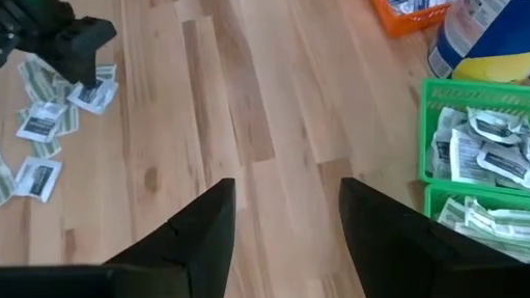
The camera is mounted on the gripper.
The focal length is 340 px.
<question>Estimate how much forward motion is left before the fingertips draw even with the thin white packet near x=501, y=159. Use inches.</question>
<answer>Approx. 8.1in.</answer>
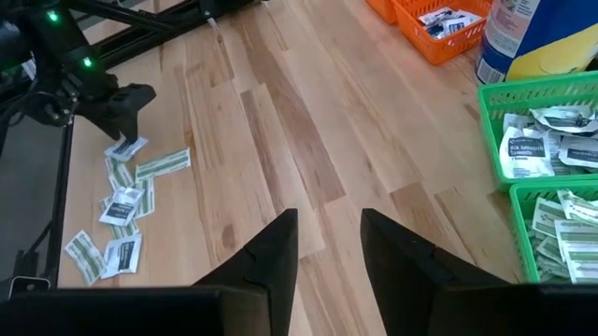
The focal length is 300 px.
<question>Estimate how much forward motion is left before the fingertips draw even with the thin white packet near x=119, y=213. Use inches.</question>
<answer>Approx. 11.1in.</answer>
